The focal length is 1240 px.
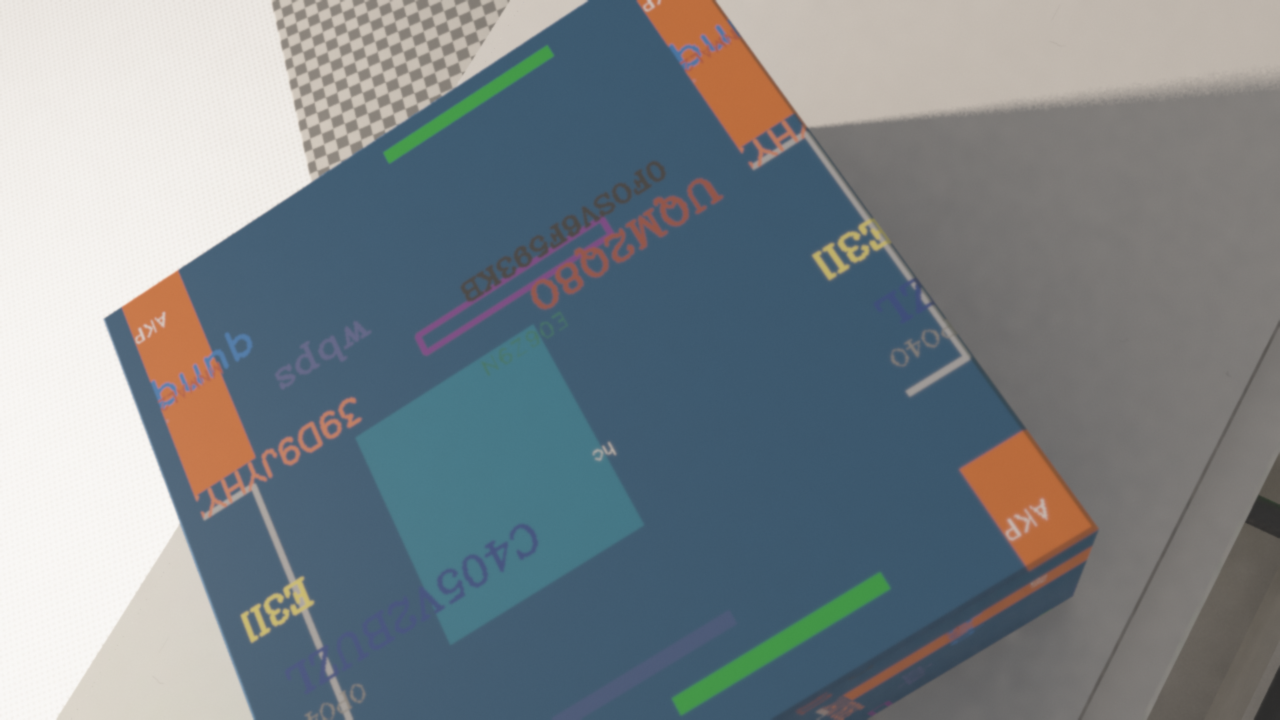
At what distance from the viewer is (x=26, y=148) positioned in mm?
1966

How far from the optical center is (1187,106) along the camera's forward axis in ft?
0.927

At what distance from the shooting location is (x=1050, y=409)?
0.270 m

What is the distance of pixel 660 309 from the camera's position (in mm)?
216

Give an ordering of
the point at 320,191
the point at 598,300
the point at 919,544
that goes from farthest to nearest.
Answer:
the point at 320,191
the point at 598,300
the point at 919,544

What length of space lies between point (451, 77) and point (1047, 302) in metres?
0.762

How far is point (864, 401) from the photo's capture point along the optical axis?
7.91 inches

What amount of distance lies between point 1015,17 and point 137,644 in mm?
267

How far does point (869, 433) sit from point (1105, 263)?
0.353 feet

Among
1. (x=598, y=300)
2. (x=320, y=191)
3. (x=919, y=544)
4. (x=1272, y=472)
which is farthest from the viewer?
(x=1272, y=472)

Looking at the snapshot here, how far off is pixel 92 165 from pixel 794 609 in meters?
1.960

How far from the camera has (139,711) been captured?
12.08 inches

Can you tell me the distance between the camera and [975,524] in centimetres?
19.0

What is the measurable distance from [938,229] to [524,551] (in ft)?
0.444

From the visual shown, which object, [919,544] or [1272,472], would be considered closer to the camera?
[919,544]

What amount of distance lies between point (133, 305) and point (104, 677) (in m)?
0.117

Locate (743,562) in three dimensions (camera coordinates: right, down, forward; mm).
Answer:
(16, 32, 198)

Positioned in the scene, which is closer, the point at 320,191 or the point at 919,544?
the point at 919,544

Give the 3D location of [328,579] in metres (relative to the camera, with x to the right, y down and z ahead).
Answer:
(-0.054, 0.038, 0.217)

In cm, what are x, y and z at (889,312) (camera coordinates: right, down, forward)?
(4.1, -0.8, 20.4)

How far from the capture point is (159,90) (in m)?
1.929

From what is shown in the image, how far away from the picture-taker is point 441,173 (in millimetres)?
237
